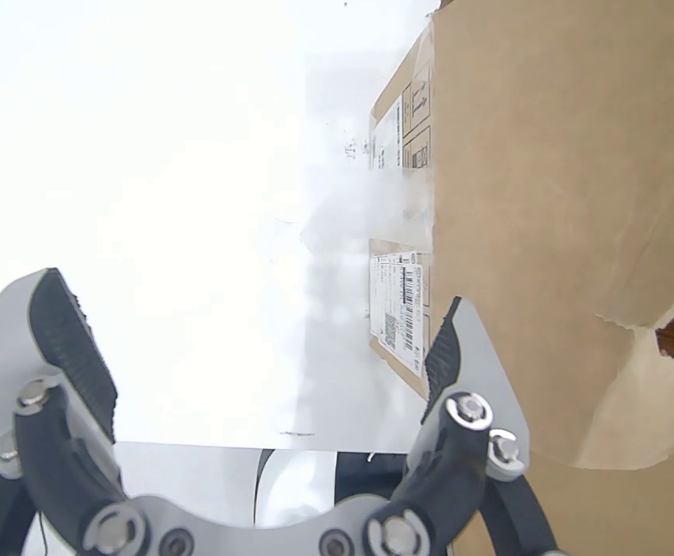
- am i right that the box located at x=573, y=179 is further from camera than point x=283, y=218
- no
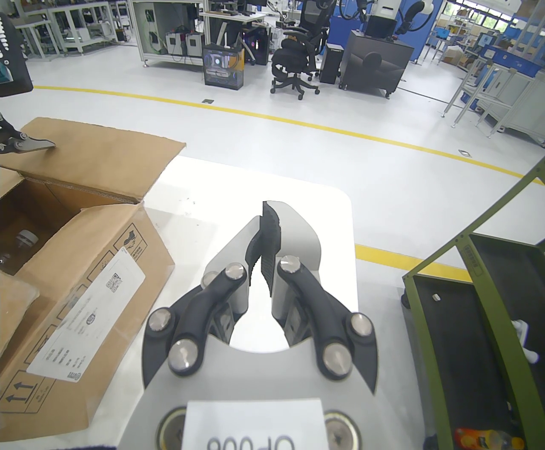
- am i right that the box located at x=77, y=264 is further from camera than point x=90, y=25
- no
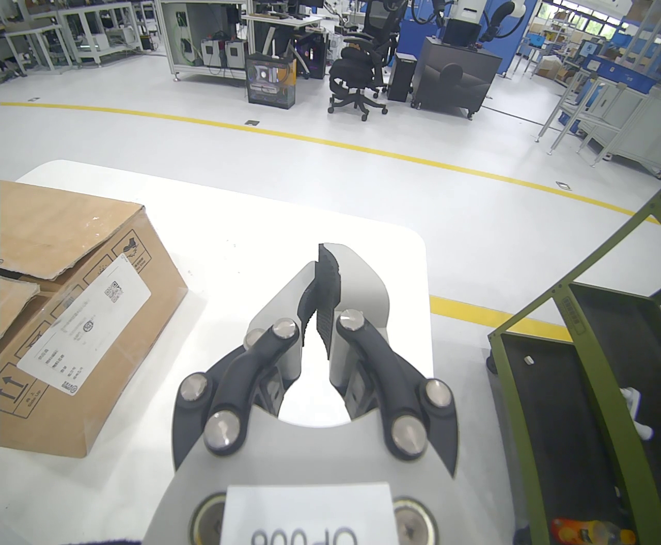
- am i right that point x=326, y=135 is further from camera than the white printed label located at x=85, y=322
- yes
